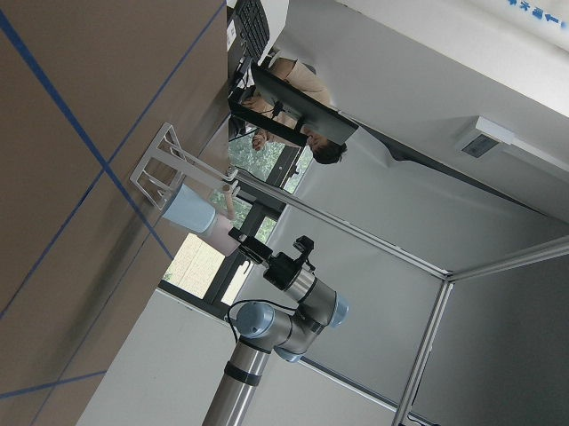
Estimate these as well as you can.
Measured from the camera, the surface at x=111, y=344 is 118.4 cm away.
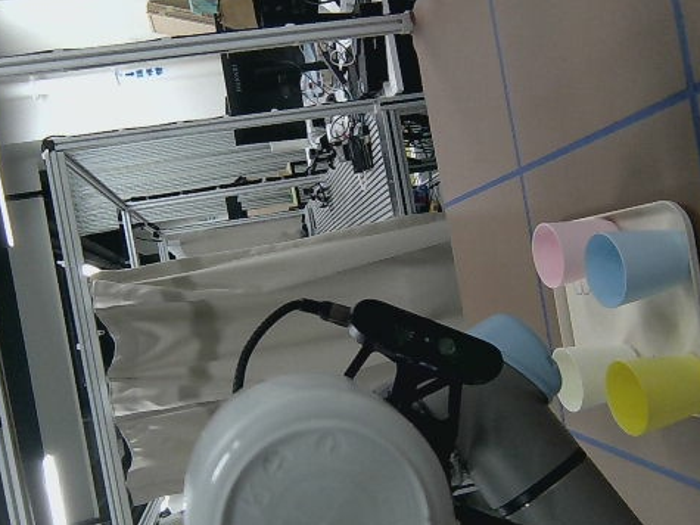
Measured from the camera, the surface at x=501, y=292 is 118.3 cm away.
